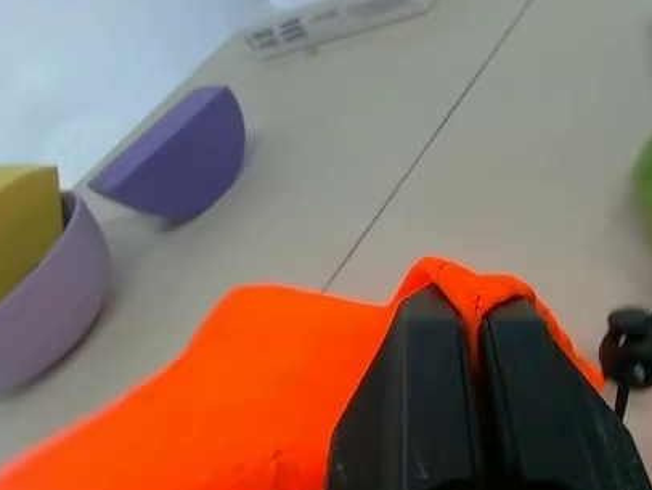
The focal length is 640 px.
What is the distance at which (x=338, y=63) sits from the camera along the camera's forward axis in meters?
0.47

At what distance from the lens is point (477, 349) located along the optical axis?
0.08m

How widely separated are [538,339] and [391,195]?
0.24 metres

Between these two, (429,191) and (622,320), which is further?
(429,191)

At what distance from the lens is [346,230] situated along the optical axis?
0.31 meters

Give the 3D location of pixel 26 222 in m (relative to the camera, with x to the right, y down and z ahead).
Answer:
(-0.173, -0.013, 0.388)

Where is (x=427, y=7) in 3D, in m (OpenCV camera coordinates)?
(0.073, -0.171, 0.451)

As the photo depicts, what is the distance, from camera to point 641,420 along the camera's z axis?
0.522 feet

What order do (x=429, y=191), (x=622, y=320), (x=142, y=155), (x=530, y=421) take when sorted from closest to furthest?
1. (x=530, y=421)
2. (x=622, y=320)
3. (x=429, y=191)
4. (x=142, y=155)

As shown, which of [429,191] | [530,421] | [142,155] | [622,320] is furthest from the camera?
[142,155]

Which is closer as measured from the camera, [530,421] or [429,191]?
[530,421]

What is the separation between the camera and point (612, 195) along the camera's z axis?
0.22m

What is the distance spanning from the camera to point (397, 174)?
31.6 cm

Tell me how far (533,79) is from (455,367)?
273 mm

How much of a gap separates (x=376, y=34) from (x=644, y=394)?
36.5 centimetres

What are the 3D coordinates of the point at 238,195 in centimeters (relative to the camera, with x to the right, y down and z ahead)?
(-5.3, -3.1, 40.1)

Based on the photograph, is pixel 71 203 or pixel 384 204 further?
pixel 71 203

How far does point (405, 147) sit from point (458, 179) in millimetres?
53

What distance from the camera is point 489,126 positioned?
302mm

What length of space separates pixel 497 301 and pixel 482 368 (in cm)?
1.3

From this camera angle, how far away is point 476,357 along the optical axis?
0.07m

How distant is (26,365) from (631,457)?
1.172 feet

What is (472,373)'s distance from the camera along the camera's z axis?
72mm
